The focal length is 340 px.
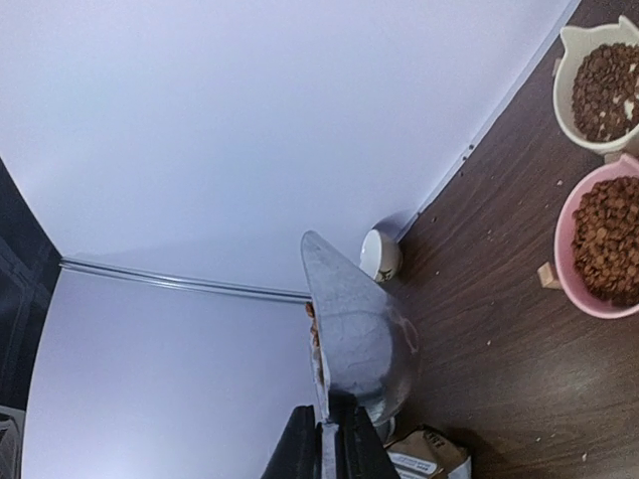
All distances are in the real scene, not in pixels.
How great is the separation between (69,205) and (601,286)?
1.00 metres

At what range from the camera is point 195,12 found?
1.168ft

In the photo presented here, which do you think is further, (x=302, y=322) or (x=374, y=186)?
(x=302, y=322)

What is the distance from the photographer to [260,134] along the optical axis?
539 millimetres

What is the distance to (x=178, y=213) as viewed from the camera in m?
0.73

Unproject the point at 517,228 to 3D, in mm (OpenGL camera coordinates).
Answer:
(253, 13, -387)

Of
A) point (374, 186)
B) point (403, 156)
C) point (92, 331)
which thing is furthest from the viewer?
point (92, 331)

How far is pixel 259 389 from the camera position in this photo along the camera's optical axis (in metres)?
0.89

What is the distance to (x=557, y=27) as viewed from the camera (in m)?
0.32

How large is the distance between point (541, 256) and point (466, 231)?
165 mm

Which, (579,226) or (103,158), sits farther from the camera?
(103,158)

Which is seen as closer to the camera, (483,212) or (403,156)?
(483,212)

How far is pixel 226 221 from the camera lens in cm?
75.0

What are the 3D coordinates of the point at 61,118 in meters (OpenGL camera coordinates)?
(-0.474, 0.221, -0.476)

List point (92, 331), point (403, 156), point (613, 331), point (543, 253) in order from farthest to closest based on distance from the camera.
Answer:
point (92, 331), point (403, 156), point (543, 253), point (613, 331)

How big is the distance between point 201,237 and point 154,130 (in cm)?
34.0

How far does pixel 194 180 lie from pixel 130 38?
12.25 inches

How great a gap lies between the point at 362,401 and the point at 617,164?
10.77 inches

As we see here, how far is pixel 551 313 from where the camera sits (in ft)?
1.02

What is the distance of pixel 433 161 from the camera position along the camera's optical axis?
1.882ft

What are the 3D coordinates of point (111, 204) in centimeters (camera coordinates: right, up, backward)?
(-48.7, 8.0, -69.5)

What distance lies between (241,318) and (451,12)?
3.046ft

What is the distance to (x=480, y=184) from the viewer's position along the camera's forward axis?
474mm
